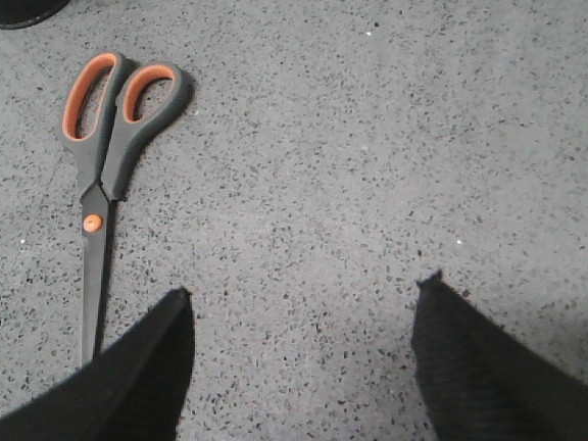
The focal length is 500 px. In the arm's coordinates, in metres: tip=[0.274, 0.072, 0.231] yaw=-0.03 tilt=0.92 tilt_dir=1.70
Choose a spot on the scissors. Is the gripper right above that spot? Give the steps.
Scissors: pixel (106, 152)
Where the gripper would land: (366, 396)
Error right in the picture ≈ -0.137 m
Error up in the picture ≈ 0.140 m
Picture right, in the arm's axes = (cos(yaw), sin(yaw)) = (cos(-0.03), sin(-0.03)) = (1.000, -0.030)
Picture up, in the arm's axes = (-sin(yaw), cos(yaw)) = (0.030, 1.000)
Move = error right · picture right + error up · picture up = -0.137 · (1.000, -0.030) + 0.140 · (0.030, 1.000) = (-0.133, 0.144) m
Goal = tip + move = (0.274, 0.072) + (-0.133, 0.144) = (0.141, 0.216) m
Distance to move = √((-0.133)² + 0.144²) = 0.196 m
Lined up (within 0.02 m)? 0.196 ≥ 0.02, so no
